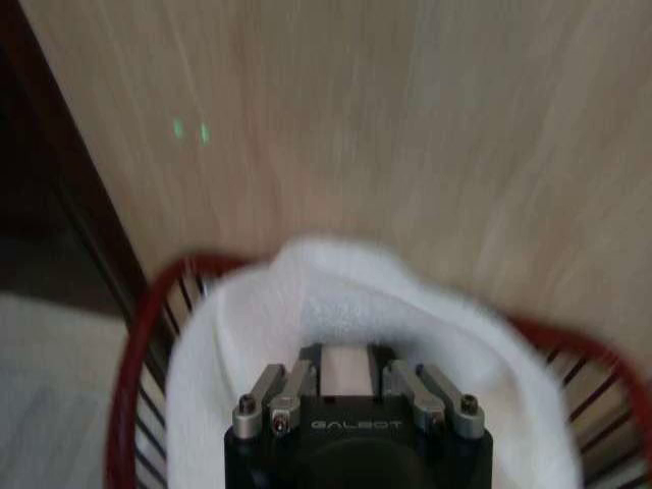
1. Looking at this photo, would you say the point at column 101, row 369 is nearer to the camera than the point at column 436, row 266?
No
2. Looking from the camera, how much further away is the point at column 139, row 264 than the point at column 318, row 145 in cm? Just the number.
12.2
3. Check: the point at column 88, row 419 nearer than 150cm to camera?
Yes
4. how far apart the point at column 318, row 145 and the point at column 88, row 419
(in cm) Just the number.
66.0
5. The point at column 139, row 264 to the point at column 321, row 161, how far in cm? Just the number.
23.1
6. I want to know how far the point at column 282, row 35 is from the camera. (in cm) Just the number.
18.4
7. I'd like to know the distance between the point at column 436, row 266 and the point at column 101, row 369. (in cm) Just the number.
68.7
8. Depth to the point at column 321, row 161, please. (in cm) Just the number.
22.7
